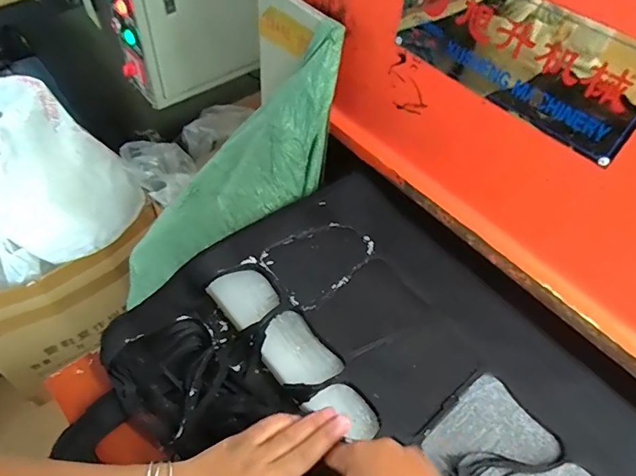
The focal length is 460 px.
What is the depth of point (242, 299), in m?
0.603
